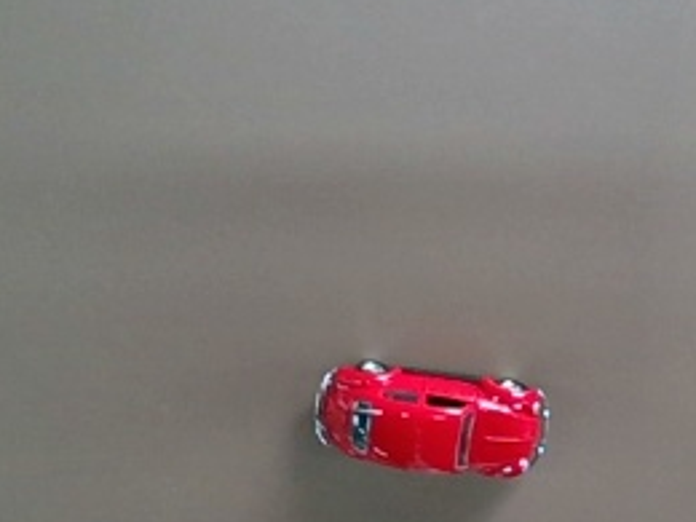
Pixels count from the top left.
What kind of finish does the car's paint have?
Smooth and glossy
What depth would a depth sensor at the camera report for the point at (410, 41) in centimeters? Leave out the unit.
46.9
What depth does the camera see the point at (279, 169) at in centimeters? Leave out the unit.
49.0
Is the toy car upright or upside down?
The toy car is upright, with its roof facing the camera.
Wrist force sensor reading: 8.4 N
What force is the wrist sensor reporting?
The wrist sensor is reporting a force of 8.4 N.
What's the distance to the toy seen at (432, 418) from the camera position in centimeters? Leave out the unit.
46.2
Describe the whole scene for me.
A small red toy car, shaped like a classic Beetle, sits on a plain grey-brown surface. It is in the lower part of the view, and the rest of the surface is empty.
